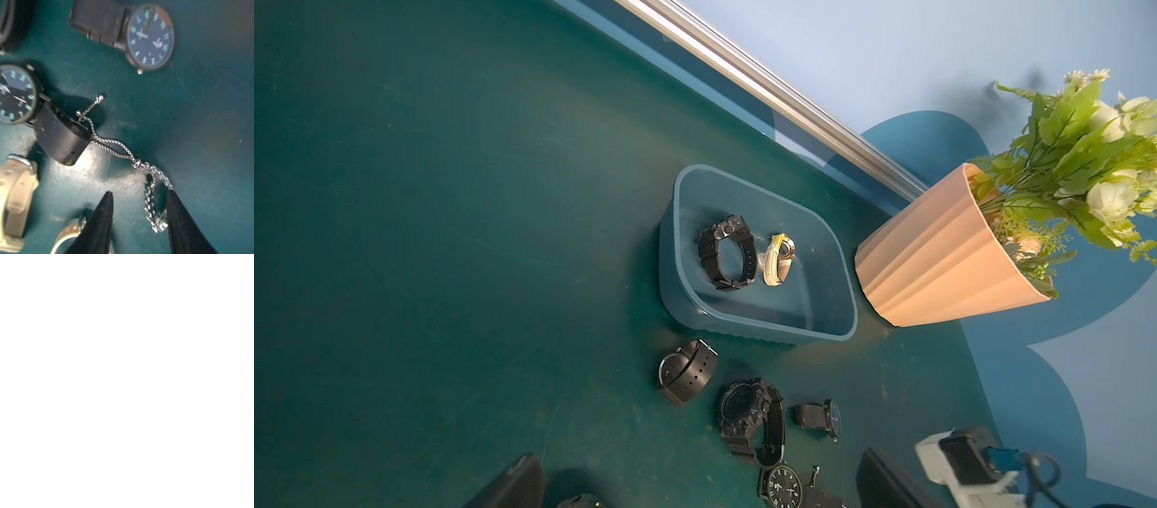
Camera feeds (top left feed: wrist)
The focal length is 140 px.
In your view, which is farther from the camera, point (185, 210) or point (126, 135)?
point (126, 135)

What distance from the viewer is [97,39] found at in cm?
10.2

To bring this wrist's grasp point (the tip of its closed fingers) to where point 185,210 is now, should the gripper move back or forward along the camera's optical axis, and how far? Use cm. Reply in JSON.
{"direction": "back", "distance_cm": 1.8}

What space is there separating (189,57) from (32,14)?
12.5cm

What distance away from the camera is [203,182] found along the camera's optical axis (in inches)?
5.33

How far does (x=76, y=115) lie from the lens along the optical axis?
12.0 cm

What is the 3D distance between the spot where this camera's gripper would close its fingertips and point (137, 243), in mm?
75

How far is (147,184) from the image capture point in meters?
0.133

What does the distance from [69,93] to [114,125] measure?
0.144 ft

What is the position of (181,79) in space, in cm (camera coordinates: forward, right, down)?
(11.9, 4.7, -3.9)

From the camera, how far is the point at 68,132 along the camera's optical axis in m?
0.095

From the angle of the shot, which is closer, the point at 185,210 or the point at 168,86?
the point at 185,210

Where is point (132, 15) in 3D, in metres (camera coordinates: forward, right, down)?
(0.090, 0.004, -0.068)

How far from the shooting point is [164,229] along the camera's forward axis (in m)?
0.141

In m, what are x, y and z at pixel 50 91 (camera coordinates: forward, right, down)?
(0.117, -0.061, -0.027)

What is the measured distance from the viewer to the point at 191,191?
0.448 ft

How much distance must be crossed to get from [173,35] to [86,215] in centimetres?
15.9

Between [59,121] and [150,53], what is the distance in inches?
3.01

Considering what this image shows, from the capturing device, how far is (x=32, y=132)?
122 millimetres

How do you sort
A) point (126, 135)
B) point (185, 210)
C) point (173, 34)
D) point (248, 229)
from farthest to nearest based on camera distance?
point (248, 229) → point (126, 135) → point (173, 34) → point (185, 210)

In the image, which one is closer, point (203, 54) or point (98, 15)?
point (98, 15)

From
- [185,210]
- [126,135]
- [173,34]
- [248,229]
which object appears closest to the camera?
[185,210]

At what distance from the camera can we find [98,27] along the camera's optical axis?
0.310ft

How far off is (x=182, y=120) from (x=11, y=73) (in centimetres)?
13.5

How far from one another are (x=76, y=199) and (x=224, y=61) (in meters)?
0.174

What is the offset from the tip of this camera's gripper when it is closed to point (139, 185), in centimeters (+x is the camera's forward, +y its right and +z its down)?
(3.7, 0.5, 0.3)

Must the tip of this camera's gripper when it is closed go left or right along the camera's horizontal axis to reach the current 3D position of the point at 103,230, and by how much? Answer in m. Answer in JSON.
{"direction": "left", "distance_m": 0.019}
